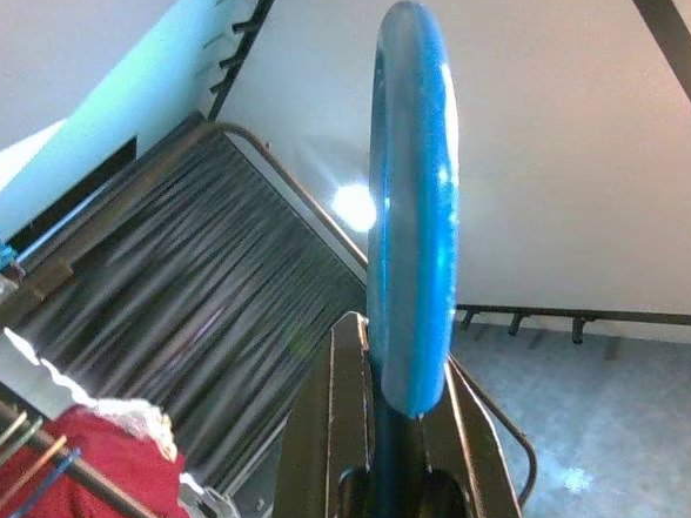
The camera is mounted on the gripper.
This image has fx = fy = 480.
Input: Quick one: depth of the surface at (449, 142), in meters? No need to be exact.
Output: It's roughly 0.07 meters from the lens.
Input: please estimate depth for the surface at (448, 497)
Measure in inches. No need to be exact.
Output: About 3 inches from the camera.
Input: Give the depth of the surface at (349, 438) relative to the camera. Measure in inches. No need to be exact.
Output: Depth: 3 inches.
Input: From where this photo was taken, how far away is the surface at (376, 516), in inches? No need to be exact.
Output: Maybe 3 inches.
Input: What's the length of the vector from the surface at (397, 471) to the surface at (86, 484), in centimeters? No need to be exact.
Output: 63 centimeters or so.
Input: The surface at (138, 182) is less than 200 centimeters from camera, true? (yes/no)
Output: Yes
